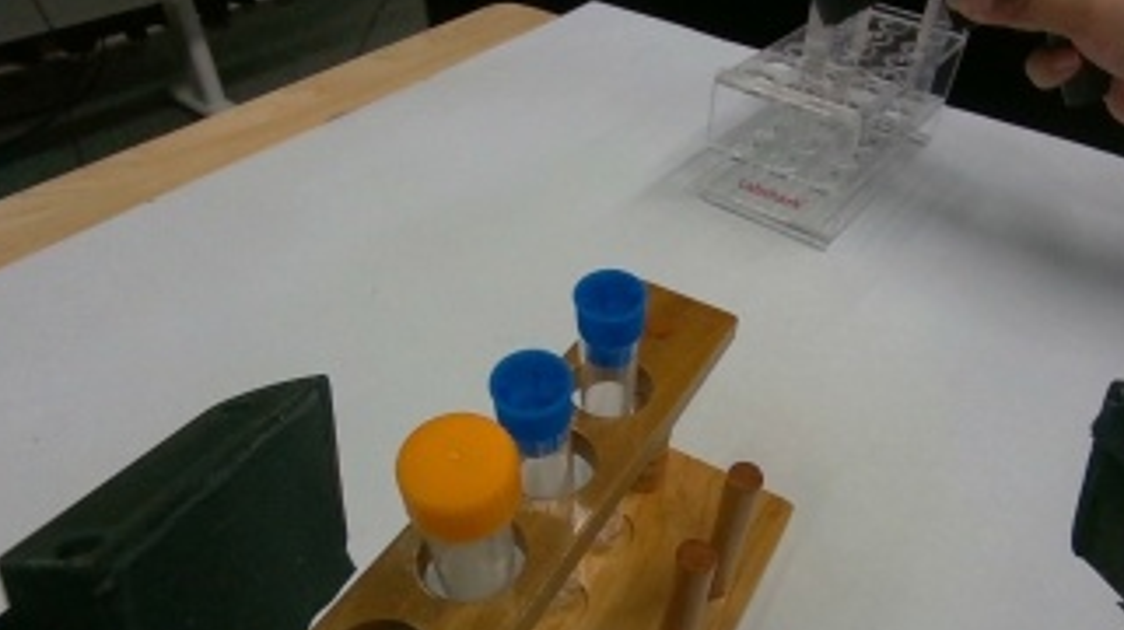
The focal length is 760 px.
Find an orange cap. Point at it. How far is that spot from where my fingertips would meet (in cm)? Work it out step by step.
Where the fingertips would meet: at (701, 429), depth ≈ 11.4 cm
Orange cap: at (460, 453), depth ≈ 13.0 cm
Ahead = object depth - fingertip depth = 13.0 - 11.4 = 1.6 cm
Right of the fingertips ≈ -4.0 cm
Down from the fingertips ≈ 0.5 cm
Total distance = sqrt(ahead^2 + right^2 + down^2) = sqrt(1.6^2 + (-4.0)^2 + 0.5^2) = 4.3 cm
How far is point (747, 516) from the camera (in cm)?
20.6
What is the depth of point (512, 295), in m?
0.359
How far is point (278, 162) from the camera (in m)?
0.433
